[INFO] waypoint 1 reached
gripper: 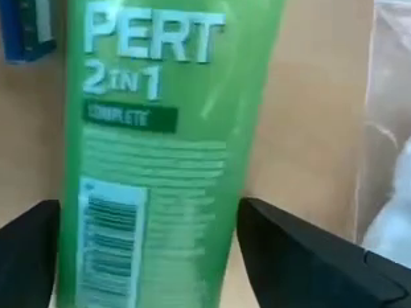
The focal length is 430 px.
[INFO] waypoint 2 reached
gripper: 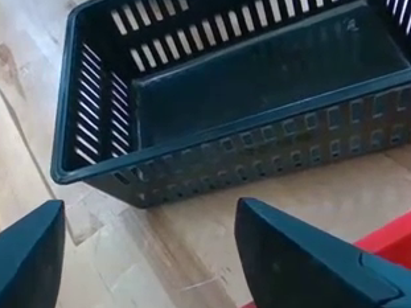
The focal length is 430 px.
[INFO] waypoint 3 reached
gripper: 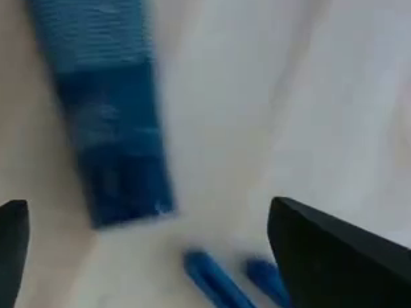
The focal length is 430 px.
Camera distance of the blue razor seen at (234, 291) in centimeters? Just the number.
15.6
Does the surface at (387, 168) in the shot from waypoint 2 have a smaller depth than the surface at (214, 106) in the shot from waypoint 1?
No
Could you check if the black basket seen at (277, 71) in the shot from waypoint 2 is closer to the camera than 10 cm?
No
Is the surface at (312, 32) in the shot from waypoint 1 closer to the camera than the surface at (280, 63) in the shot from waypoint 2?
Yes
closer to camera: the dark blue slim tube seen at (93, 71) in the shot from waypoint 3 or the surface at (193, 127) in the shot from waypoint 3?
dark blue slim tube seen at (93, 71) in the shot from waypoint 3
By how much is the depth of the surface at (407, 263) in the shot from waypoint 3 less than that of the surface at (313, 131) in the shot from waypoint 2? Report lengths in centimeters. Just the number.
7.6
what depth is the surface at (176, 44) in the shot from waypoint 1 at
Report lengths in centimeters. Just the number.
6.7
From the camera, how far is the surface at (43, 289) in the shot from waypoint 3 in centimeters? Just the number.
13.9
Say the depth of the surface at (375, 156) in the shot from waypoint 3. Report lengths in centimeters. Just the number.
18.7
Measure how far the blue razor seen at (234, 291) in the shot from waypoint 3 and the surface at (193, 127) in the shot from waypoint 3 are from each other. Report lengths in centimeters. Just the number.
6.0
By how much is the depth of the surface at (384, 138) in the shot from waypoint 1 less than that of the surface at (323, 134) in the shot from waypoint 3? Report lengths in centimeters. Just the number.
7.0
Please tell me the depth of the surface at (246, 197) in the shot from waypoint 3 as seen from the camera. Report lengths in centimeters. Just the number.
16.7
